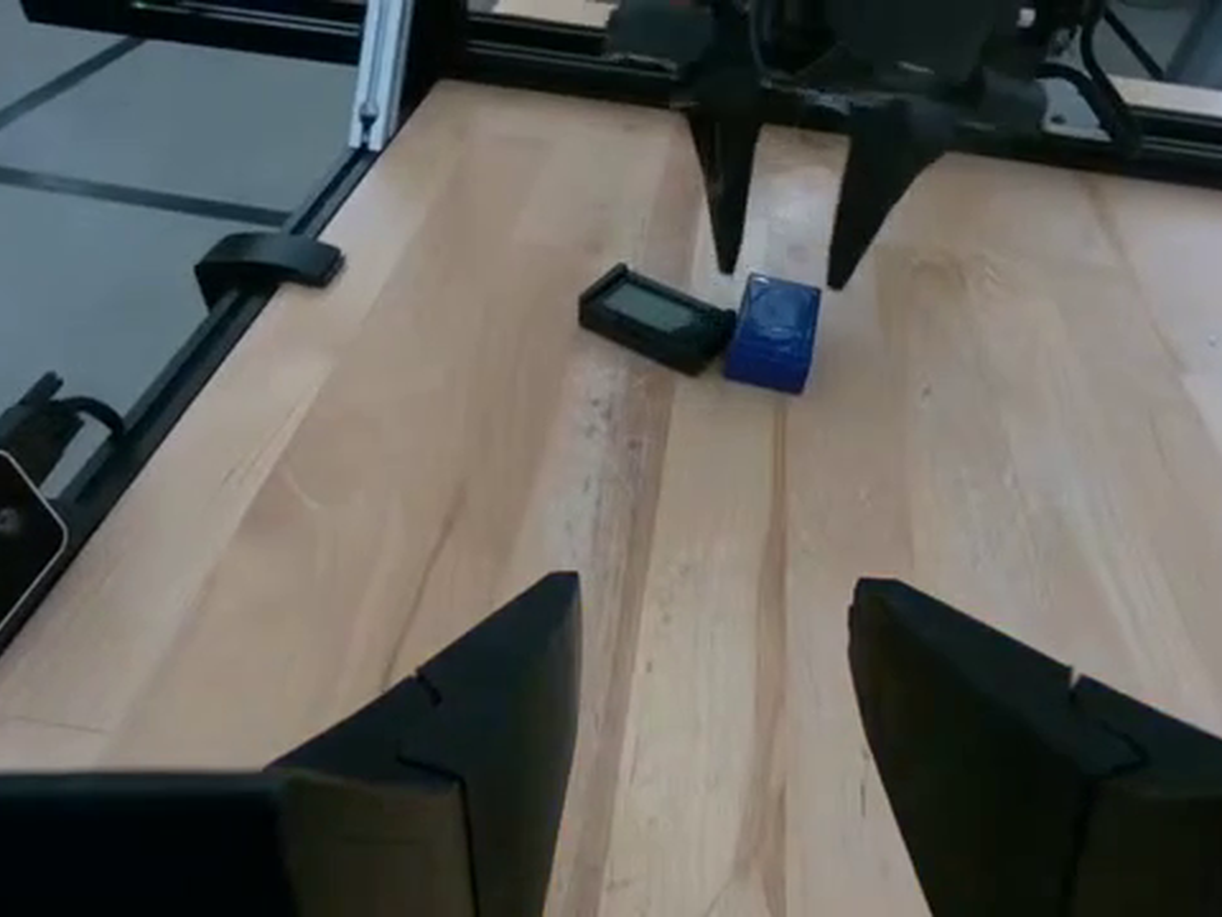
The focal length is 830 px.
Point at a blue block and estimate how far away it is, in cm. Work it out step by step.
Pixel: (775, 332)
Edges: (736, 324), (813, 342)
Apparent span = sqrt((813 - 736)^2 + (342 - 324)^2) = 79 px
True span: about 3.3 cm
Distance = focal length * true span / apparent span = 830 * 3.3 / 79 = 34.7 cm
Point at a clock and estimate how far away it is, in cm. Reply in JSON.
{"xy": [655, 312], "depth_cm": 36.2}
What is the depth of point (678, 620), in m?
0.270
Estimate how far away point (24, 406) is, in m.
0.261
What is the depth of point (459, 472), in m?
0.306
